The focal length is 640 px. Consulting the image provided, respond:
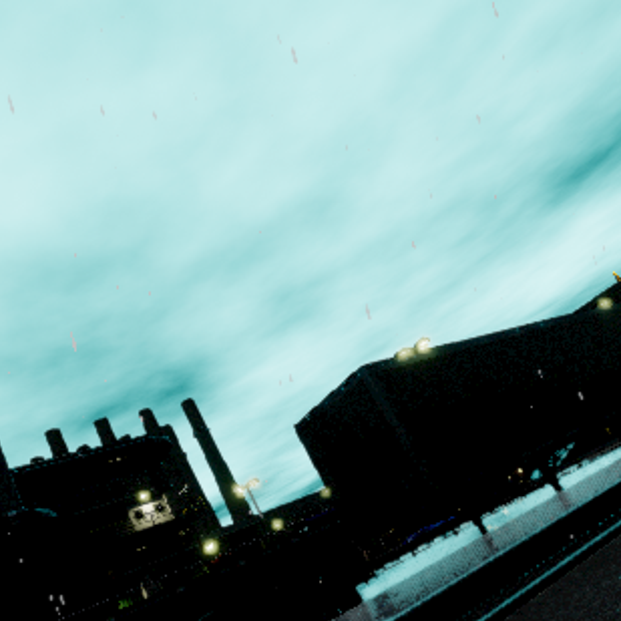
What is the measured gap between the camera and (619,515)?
5909mm

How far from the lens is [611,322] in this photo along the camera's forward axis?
19.2 m

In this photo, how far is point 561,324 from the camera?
1767 cm

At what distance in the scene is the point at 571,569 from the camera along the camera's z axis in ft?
15.6

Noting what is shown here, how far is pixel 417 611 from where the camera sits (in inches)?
166
